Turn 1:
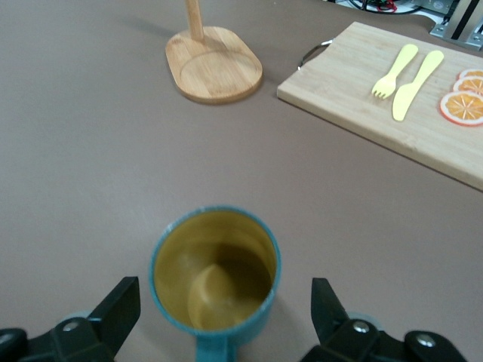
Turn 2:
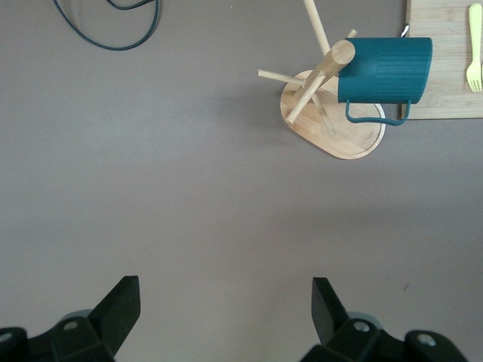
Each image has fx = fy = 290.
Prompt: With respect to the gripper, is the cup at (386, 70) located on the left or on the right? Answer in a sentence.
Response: For the cup at (386, 70), it's right.

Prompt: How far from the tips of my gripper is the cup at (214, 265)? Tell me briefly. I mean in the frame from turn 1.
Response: My estimate: 100 mm.

